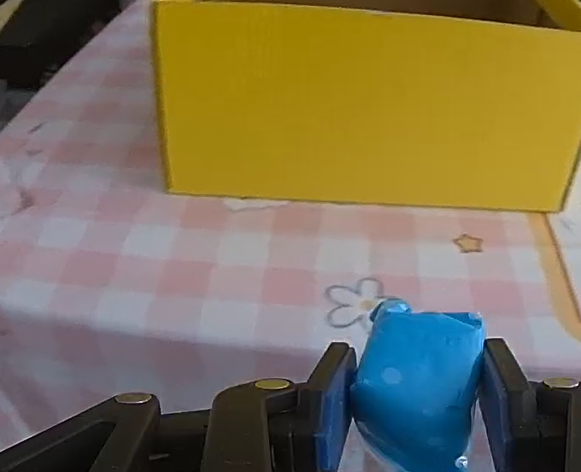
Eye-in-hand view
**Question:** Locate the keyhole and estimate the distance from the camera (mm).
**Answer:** I can't see the keyhole here.

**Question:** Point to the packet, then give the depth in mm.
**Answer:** column 414, row 401, 120 millimeters

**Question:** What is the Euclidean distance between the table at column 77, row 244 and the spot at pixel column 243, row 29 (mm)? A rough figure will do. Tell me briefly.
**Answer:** ~143 millimeters

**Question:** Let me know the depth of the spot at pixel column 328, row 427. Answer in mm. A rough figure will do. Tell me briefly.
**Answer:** Roughly 105 millimeters from the viewpoint.

